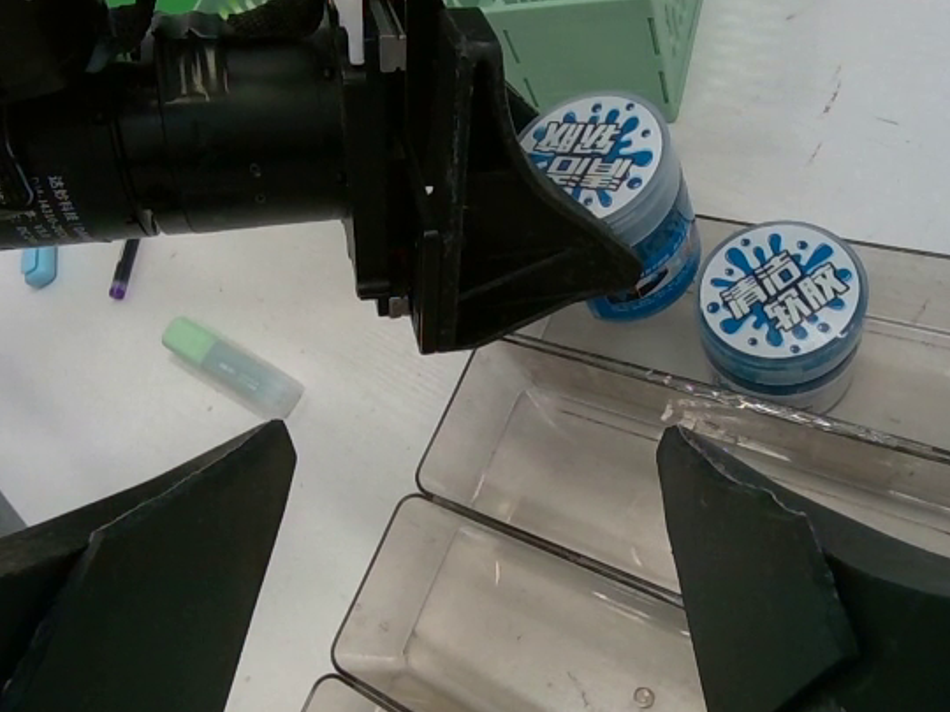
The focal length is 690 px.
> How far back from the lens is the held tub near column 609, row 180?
242 millimetres
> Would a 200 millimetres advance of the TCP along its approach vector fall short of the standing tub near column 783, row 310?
nope
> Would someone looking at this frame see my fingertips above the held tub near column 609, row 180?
nope
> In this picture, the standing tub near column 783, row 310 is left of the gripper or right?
right
